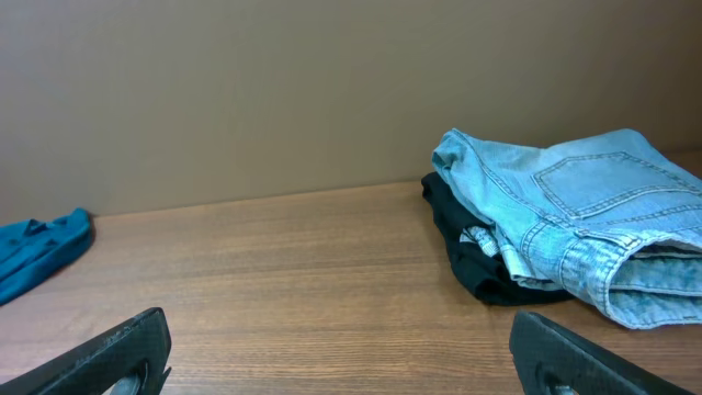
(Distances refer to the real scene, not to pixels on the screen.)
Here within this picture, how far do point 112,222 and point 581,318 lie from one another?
769mm

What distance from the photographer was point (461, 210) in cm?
42.8

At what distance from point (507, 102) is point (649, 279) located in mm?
324

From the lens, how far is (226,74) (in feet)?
1.820

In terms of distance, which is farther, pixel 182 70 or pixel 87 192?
pixel 87 192

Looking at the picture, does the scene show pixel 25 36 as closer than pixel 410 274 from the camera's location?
No

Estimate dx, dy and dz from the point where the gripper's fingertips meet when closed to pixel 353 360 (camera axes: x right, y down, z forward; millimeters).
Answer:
(6, 108, 215)

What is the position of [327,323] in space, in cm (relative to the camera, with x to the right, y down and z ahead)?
(-2.0, 12.7, 35.5)

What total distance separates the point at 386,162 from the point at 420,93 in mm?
128

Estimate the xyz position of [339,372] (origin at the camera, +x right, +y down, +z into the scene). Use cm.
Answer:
(-0.7, 15.0, 30.2)

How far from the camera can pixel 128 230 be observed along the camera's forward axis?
640 mm

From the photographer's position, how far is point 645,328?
0.937 ft

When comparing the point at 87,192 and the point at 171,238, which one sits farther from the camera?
the point at 87,192

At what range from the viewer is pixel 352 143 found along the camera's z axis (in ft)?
1.968

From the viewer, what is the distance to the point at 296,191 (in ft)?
2.158

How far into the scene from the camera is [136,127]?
2.017 ft

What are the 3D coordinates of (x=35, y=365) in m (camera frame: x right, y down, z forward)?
(-0.327, 0.178, 0.370)

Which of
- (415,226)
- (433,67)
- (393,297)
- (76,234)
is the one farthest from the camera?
(76,234)

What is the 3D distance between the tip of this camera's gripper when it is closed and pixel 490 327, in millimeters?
269

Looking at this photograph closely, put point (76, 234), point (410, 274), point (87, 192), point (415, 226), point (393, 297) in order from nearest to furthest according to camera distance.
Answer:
point (393, 297) → point (410, 274) → point (415, 226) → point (76, 234) → point (87, 192)

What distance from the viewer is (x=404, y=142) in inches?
23.30

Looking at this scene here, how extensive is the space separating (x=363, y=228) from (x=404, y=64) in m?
0.251

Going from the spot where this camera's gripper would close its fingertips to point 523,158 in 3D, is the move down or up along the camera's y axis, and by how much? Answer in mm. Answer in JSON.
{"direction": "up", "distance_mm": 87}

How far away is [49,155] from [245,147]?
38.1 cm

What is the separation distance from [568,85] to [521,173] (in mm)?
188

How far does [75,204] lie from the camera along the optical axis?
28.13 inches

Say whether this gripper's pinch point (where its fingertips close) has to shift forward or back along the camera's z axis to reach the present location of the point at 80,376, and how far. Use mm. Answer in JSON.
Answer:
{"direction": "back", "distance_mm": 31}
